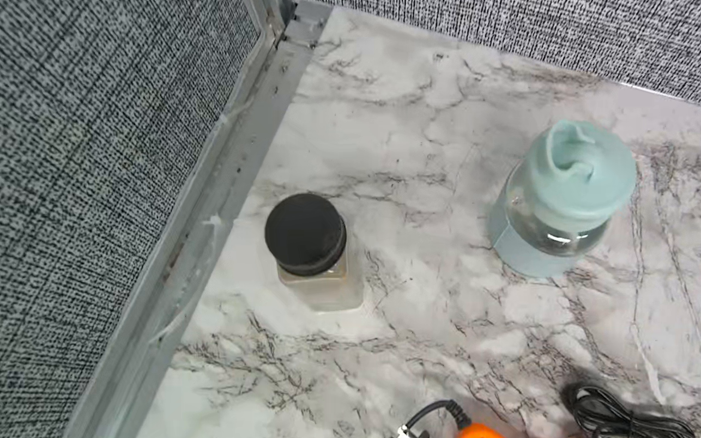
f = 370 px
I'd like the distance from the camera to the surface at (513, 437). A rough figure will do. 24 cm
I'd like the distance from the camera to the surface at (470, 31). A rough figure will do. 40 cm
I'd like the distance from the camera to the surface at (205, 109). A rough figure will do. 43 cm
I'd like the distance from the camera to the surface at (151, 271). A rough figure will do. 38 cm
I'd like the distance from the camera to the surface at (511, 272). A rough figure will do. 29 cm
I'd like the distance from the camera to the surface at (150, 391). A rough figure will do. 30 cm
